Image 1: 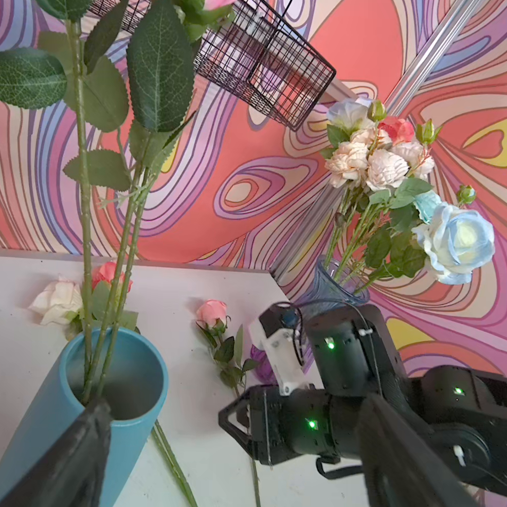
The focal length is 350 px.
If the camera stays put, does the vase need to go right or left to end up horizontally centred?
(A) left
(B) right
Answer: B
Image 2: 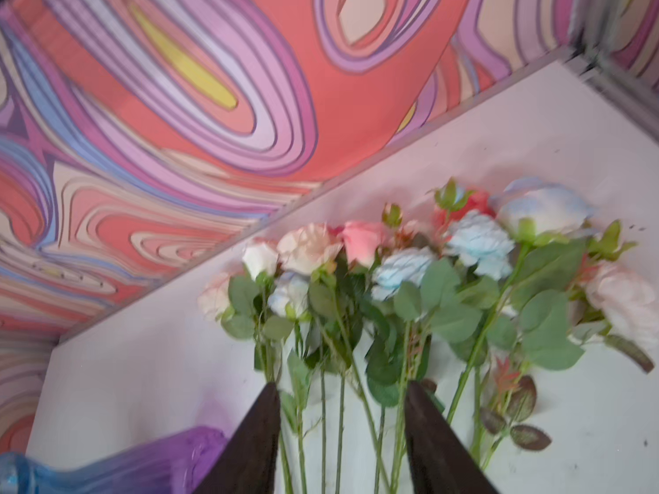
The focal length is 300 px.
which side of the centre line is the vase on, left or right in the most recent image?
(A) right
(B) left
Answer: B
